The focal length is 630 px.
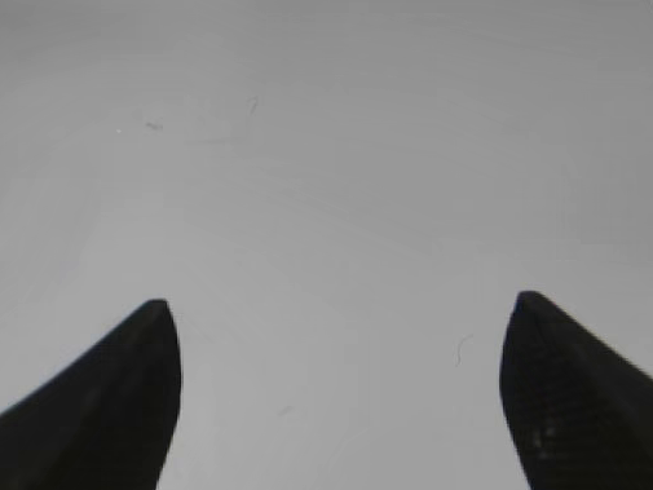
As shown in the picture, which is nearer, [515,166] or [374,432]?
[374,432]

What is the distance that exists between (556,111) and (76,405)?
1.444ft

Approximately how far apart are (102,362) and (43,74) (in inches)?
17.21

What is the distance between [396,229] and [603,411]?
313 mm

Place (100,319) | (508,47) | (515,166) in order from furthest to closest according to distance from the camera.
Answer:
(508,47) > (515,166) > (100,319)

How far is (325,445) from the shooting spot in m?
0.320

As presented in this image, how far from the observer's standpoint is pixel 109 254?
1.252 ft

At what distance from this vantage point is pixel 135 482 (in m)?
0.100

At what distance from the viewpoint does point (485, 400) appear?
1.093ft

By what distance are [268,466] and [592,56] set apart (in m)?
0.394

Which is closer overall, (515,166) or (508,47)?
(515,166)

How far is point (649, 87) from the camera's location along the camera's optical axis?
0.474 metres

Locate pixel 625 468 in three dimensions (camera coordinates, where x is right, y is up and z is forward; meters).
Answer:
(0.037, -0.027, 0.078)

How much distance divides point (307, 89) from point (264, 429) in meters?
0.252

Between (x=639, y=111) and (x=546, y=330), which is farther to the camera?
(x=639, y=111)

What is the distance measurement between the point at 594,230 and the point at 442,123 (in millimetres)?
127

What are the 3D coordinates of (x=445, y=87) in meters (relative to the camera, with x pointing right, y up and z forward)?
(0.090, 0.119, 0.471)

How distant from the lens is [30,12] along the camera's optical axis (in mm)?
510

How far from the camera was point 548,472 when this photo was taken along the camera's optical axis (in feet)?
0.339

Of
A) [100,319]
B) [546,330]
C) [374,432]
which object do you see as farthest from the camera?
[100,319]

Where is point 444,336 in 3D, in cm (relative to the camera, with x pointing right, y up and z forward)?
(6.6, -5.1, 35.4)

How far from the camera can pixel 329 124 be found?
17.55 inches

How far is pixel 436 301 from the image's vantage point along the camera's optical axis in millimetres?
366
